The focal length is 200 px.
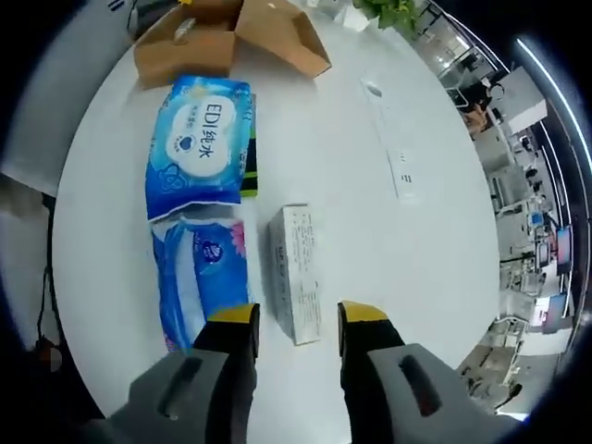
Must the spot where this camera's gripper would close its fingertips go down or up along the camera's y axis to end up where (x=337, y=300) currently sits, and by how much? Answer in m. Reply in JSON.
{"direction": "down", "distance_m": 0.042}

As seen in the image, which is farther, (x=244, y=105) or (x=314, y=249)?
(x=244, y=105)

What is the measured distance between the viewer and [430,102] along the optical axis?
17.24 inches

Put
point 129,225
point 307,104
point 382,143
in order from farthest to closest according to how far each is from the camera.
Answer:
point 382,143 > point 307,104 > point 129,225

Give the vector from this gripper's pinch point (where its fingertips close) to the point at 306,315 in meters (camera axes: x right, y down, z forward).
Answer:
(-0.003, 0.021, 0.012)

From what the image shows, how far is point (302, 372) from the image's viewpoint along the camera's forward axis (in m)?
0.182

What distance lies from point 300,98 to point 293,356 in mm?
360

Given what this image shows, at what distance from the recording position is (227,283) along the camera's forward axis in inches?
5.44

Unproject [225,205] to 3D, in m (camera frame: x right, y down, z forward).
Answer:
(-0.078, -0.014, 0.204)

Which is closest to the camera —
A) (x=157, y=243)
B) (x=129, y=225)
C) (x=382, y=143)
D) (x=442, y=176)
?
(x=157, y=243)

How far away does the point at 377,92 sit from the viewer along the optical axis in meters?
0.339

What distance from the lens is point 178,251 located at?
0.426 ft

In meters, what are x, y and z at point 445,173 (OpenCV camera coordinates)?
(0.349, -0.106, 0.351)

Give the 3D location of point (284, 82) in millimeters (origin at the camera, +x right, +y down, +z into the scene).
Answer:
(-20, -227, 268)

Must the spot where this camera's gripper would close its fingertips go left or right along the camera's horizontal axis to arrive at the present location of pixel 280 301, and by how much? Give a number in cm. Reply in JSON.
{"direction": "left", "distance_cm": 2.6}

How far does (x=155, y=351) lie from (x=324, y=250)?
0.789 feet

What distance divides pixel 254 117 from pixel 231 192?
0.425 feet

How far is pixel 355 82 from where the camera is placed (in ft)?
1.062

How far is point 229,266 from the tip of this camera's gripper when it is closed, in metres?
0.069

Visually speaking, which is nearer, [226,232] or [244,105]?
[226,232]

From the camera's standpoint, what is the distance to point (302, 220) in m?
0.157

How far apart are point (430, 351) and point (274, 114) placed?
49.3cm

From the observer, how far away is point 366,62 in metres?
0.371

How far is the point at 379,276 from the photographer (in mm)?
239

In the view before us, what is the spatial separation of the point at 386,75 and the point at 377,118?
231mm

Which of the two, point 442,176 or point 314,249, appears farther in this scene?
point 442,176

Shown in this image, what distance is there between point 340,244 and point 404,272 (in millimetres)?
121
